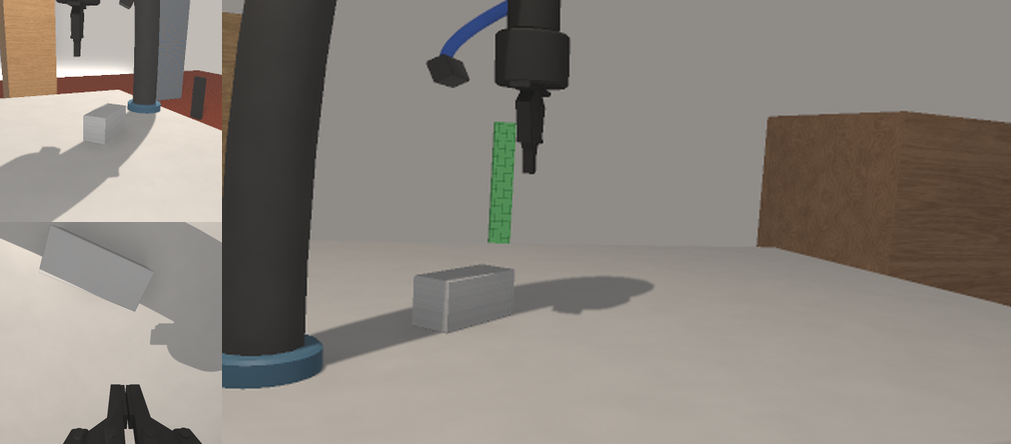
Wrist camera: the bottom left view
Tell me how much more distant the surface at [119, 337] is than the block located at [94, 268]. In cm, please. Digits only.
9.2

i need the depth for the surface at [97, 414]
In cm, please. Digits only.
34.8

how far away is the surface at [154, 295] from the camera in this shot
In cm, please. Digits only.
25.0

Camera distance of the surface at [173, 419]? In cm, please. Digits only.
35.4

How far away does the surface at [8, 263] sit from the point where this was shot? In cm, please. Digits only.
23.2

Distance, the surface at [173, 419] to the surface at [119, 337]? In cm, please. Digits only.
20.4

